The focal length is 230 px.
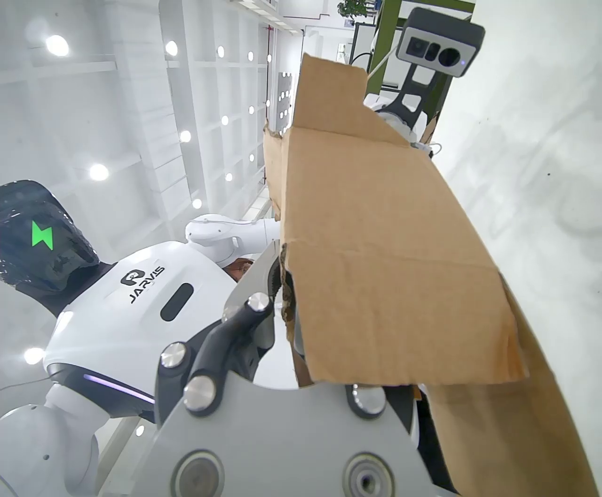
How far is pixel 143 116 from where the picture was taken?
361.0cm

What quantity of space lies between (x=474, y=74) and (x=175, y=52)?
528.0 cm

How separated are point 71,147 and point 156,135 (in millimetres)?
1270

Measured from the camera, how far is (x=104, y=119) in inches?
131.17

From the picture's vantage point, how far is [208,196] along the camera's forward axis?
497.0cm

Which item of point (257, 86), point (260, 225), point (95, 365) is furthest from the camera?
point (257, 86)

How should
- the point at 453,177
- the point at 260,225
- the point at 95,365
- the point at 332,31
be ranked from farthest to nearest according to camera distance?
the point at 332,31, the point at 260,225, the point at 453,177, the point at 95,365

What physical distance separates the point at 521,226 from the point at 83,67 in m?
4.890

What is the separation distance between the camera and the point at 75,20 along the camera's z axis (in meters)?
2.717

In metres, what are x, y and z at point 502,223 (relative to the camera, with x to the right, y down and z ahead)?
(0.280, -0.014, 0.285)

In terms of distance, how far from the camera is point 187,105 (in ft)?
13.783

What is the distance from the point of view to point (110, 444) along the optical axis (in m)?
2.829

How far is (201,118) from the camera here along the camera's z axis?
174.98 inches

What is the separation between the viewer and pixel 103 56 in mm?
3172

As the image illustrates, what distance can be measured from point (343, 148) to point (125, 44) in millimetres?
4891

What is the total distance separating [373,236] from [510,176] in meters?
0.340

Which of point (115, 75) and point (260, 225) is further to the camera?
point (115, 75)

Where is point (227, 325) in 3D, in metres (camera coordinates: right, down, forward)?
(-0.023, 0.031, 0.076)

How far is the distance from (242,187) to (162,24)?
3.615 m

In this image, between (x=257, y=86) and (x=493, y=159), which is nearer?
(x=493, y=159)

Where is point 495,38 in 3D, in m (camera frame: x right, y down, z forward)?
(0.334, -0.326, 0.331)

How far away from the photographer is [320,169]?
0.096 metres

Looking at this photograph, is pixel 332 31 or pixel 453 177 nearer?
pixel 453 177
